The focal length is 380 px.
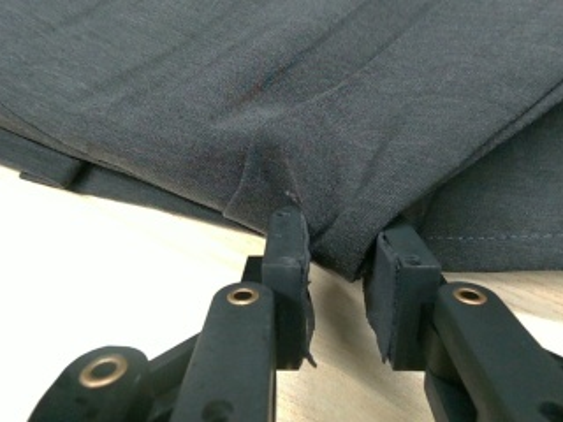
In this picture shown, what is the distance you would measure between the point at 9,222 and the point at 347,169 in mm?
132

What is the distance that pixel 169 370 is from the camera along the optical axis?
0.064 m

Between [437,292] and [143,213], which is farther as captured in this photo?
[143,213]

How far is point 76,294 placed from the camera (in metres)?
0.132

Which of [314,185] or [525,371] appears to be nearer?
[525,371]

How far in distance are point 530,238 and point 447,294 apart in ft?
0.151

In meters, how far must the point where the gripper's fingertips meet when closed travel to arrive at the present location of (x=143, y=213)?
0.068

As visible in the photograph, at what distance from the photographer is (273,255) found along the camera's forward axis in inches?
3.03

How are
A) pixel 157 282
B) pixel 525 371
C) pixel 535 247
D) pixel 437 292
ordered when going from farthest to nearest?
pixel 157 282 > pixel 535 247 > pixel 437 292 > pixel 525 371

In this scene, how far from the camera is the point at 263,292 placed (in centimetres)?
7.1

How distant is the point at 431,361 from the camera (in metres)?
0.070

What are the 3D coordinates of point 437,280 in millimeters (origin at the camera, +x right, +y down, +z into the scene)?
(30, 13, 72)

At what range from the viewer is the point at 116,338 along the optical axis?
12.2 cm

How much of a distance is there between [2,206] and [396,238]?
151 mm

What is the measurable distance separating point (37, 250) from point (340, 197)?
0.115 m

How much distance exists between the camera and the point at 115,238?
0.142m

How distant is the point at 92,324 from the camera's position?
0.406 ft

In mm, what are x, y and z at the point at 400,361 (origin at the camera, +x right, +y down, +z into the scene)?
(24, 31, 76)

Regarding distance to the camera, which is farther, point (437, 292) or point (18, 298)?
point (18, 298)

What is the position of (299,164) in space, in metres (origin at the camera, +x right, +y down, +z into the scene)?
(0.005, -0.013, 0.107)

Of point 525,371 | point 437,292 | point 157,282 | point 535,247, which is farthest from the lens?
point 157,282

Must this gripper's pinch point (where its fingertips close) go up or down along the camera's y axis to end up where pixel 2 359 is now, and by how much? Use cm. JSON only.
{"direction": "down", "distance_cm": 3.8}

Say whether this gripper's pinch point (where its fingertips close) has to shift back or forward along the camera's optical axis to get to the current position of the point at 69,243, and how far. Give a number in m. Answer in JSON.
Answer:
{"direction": "forward", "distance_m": 0.032}

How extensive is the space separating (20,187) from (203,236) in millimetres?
86

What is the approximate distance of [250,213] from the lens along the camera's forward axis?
0.116m

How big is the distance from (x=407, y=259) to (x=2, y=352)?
5.09 inches

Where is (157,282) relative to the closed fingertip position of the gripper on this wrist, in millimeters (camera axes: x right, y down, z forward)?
(-56, 15, 19)
